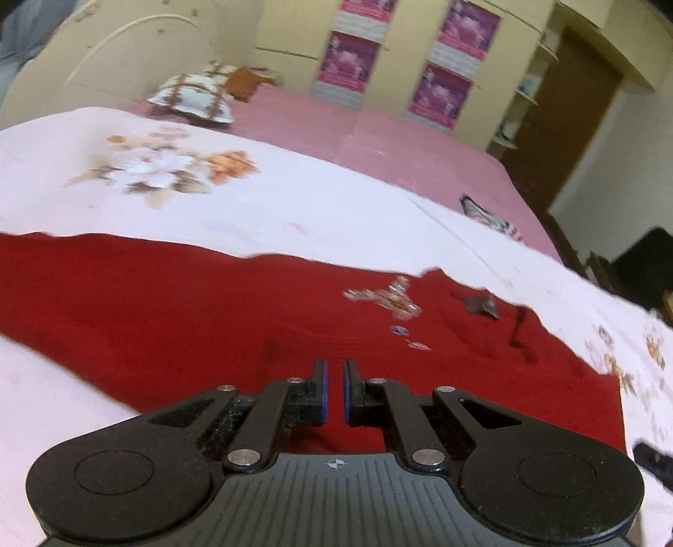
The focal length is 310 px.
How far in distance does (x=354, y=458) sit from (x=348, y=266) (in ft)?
0.771

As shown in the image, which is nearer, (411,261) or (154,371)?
(154,371)

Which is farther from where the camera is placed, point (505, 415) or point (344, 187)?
point (344, 187)

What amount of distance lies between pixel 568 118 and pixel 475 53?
1.291 m

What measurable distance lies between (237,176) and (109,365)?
0.847 feet

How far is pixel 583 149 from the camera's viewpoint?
2226mm

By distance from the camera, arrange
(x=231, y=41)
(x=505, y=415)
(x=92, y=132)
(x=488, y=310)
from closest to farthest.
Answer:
(x=505, y=415)
(x=488, y=310)
(x=92, y=132)
(x=231, y=41)

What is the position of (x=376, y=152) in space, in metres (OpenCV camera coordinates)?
(0.153, -0.532, 1.114)

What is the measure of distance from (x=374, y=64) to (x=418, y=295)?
7.781ft

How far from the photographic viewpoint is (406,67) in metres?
1.869

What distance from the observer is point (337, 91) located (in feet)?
6.883

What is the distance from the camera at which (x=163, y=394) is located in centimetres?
15.5

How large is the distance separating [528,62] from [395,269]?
8.399ft

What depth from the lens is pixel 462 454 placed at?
67 mm

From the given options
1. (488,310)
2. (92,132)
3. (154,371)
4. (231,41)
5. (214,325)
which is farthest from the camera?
(231,41)

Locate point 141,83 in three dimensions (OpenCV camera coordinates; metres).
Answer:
(-0.884, -0.945, 0.986)

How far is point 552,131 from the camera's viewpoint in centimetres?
222.3

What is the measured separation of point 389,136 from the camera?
52.07 inches

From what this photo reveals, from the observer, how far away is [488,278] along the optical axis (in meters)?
0.337

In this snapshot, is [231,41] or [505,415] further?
[231,41]

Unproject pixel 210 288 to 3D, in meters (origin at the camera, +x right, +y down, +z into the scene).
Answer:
(-0.092, -0.002, 0.216)

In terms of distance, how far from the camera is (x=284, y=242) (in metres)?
0.285

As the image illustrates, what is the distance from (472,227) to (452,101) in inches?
87.33
